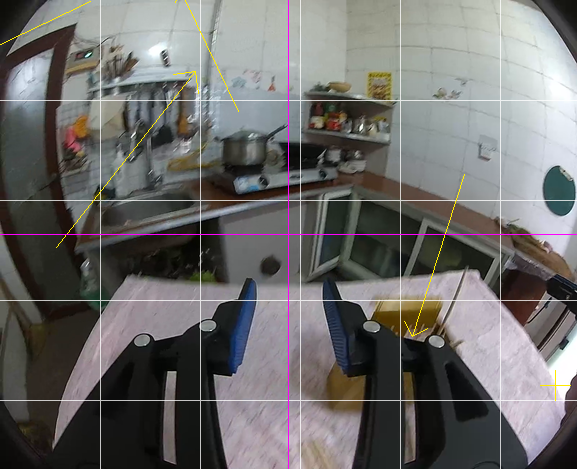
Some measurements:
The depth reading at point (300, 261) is one hundred forty-eight centimetres.
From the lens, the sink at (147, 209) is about ninety-five centimetres away.
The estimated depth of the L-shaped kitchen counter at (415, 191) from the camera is one hundred forty-three centimetres.
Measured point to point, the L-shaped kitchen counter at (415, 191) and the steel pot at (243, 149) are one hundred twenty-two centimetres apart.
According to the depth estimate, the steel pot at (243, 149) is one hundred four centimetres from the camera.
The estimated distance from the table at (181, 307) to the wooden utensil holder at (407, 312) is forty centimetres.
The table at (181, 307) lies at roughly forty centimetres from the camera.
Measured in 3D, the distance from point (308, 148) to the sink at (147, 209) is ninety-seven centimetres.
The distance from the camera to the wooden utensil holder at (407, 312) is twenty-four centimetres.
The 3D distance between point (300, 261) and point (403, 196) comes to eighty centimetres.
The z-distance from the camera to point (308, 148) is one hundred twenty-nine centimetres.
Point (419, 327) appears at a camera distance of twenty-five centimetres.
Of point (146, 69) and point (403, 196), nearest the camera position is point (146, 69).
